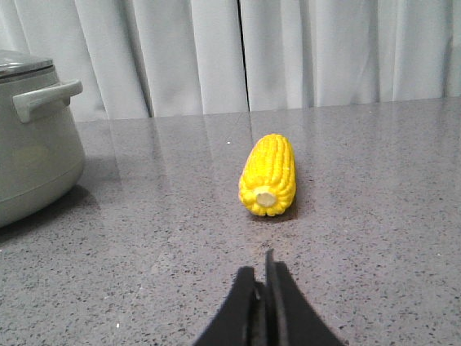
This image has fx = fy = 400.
sideways offset the corn @ (268, 175) vs gripper
Use a full sentence. -> The left/right displacement of the corn @ (268, 175) relative to the tool tip is 0.2 inches to the right.
Question for the scene: gripper goes 5.5 inches ahead in its facing direction — is the corn @ (268, 175) still beyond it? Return a boolean. -> True
